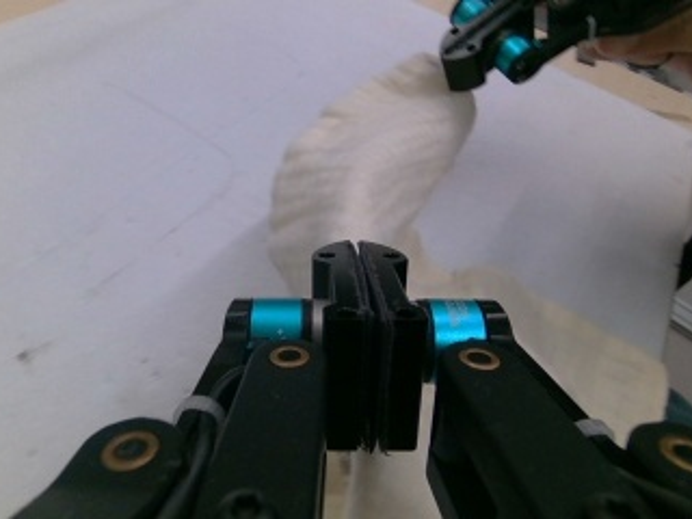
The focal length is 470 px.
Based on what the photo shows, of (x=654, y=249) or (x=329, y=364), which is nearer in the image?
(x=329, y=364)

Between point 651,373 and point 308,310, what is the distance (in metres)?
0.261

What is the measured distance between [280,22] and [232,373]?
419mm

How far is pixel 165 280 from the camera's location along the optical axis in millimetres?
238

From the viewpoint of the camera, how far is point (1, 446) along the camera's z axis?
6.94 inches

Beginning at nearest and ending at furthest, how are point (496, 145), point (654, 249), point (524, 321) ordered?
point (524, 321) < point (654, 249) < point (496, 145)

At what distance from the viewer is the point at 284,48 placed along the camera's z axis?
0.397 meters

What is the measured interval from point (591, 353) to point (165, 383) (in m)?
0.227

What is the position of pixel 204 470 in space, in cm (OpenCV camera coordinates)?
(-1.7, 2.6, 5.5)

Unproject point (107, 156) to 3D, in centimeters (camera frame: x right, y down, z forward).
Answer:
(-14.9, -6.4, 28.0)

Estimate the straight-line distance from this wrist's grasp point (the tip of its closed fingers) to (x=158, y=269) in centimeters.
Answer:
16.2

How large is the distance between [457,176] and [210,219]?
0.176 metres

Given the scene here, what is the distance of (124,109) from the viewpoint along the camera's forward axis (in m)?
0.309

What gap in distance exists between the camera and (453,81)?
0.672 ft

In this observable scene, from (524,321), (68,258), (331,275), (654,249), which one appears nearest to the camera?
(331,275)

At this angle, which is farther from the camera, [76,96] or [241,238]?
[76,96]

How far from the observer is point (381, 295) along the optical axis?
90mm

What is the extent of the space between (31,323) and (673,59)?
0.324m

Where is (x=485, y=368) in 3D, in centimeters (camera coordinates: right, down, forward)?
(2.1, 1.6, 7.2)

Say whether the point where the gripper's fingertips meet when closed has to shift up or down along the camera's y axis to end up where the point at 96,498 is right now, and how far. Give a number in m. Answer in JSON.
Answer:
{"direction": "down", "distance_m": 0.018}

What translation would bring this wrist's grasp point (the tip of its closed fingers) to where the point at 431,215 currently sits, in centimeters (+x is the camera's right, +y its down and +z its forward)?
(5.4, -3.6, 19.7)

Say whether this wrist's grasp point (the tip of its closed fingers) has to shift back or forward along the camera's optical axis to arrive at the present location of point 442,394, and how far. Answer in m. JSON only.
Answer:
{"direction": "back", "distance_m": 0.039}

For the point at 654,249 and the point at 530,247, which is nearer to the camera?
the point at 530,247

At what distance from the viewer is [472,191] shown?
0.334 meters

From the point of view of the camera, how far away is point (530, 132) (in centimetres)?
39.4

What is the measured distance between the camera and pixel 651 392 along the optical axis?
0.264 metres

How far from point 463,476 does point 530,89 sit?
43.5 centimetres
